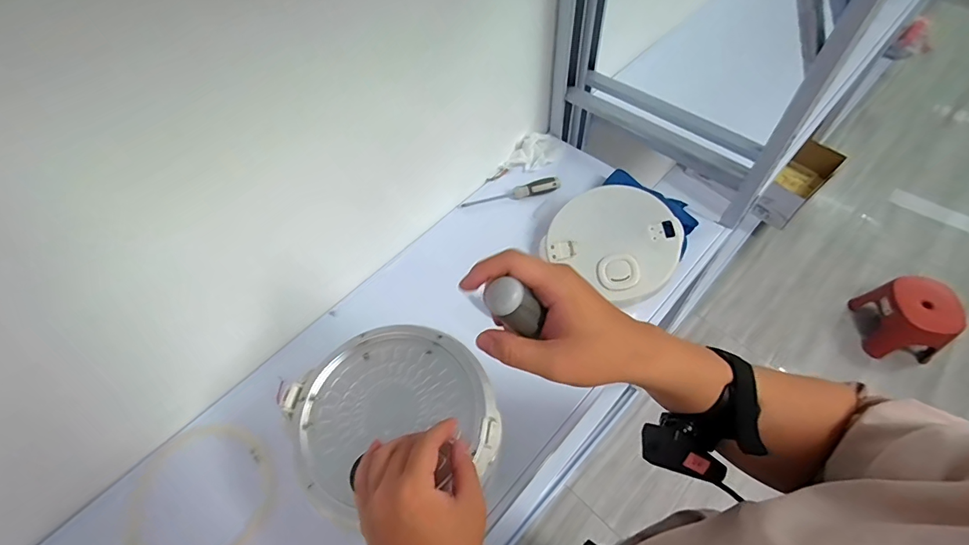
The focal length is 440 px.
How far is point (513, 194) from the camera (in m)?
0.81
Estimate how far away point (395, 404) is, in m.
0.43
